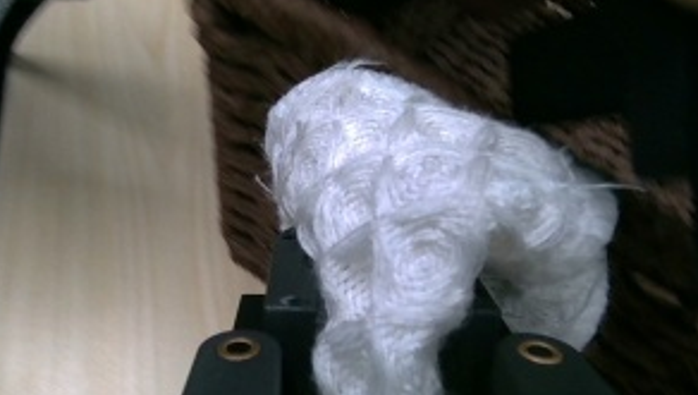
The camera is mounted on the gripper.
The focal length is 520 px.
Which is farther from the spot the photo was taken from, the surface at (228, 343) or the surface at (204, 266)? The surface at (204, 266)
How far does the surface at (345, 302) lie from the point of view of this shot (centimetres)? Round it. 7 cm
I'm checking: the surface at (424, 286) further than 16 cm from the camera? No
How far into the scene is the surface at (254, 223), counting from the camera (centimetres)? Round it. 18 cm
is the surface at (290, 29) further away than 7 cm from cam Yes
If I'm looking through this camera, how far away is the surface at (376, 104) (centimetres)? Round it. 8 cm
